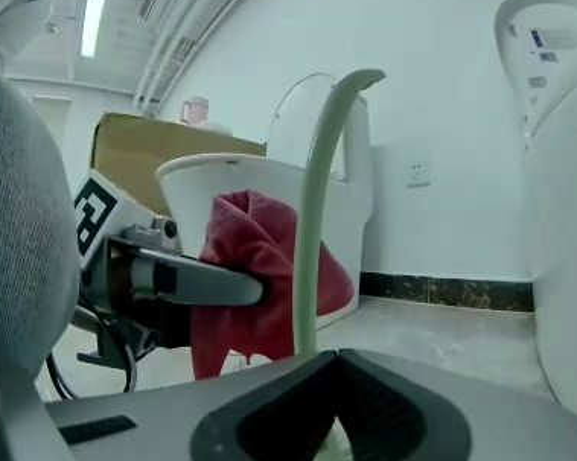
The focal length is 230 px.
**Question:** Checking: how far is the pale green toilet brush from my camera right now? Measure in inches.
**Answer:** 4.9 inches

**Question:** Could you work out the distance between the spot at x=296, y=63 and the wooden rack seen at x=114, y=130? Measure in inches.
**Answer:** no wooden rack in view

